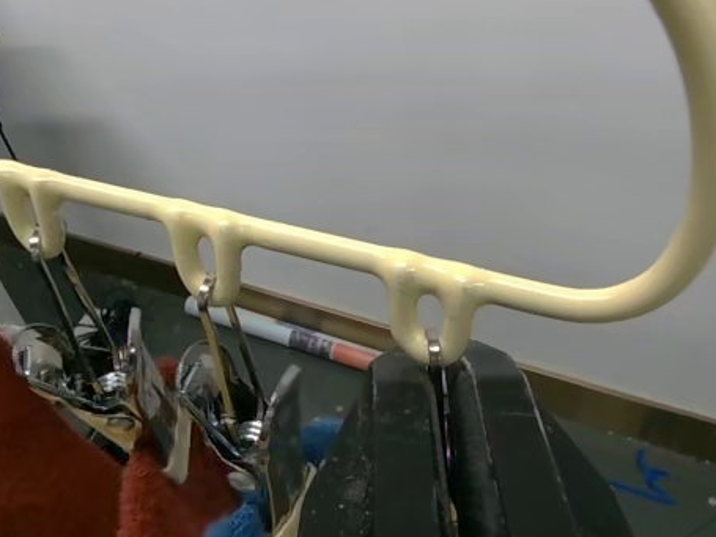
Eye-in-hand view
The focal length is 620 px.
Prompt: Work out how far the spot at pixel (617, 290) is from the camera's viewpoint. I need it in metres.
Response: 0.081 m

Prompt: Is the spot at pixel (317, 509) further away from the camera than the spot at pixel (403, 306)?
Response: nope

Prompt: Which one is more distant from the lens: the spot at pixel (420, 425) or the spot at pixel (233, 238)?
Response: the spot at pixel (233, 238)

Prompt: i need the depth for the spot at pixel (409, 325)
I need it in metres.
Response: 0.090 m

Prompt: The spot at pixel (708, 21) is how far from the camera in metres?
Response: 0.066 m

